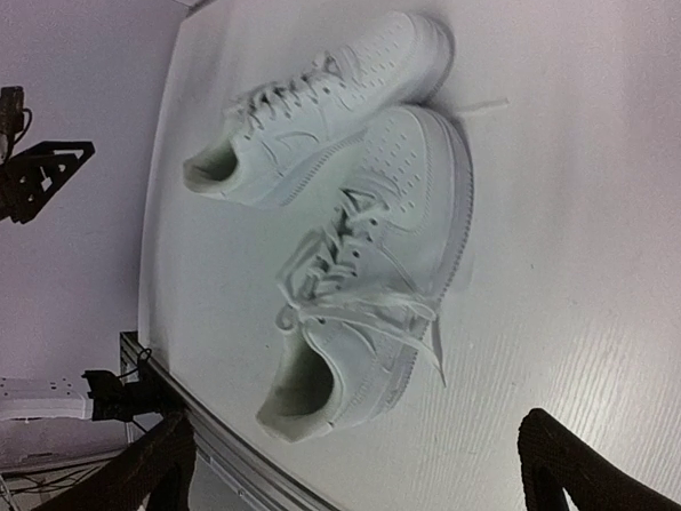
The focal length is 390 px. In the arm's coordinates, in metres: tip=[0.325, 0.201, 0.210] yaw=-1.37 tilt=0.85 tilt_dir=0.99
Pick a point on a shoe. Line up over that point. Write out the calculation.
Shoe: at (286, 127)
Where the gripper would land: (544, 328)
Offset right in the picture ≈ -0.180 m
Offset up in the picture ≈ 0.164 m
Picture right, in the arm's axes = (cos(yaw), sin(yaw)) = (cos(-1.37), sin(-1.37)) = (0.199, -0.980)
Picture up, in the arm's axes = (-sin(yaw), cos(yaw)) = (0.980, 0.199)
Move = offset right × picture right + offset up × picture up = -0.180 × (0.199, -0.980) + 0.164 × (0.980, 0.199) = (0.125, 0.209) m
New position = tip + move = (0.325, 0.201) + (0.125, 0.209) = (0.450, 0.410) m
Distance to move = √(0.125² + 0.209²) = 0.244 m
Lined up to begin with (within 0.02 m)? 0.244 ≥ 0.02, so no
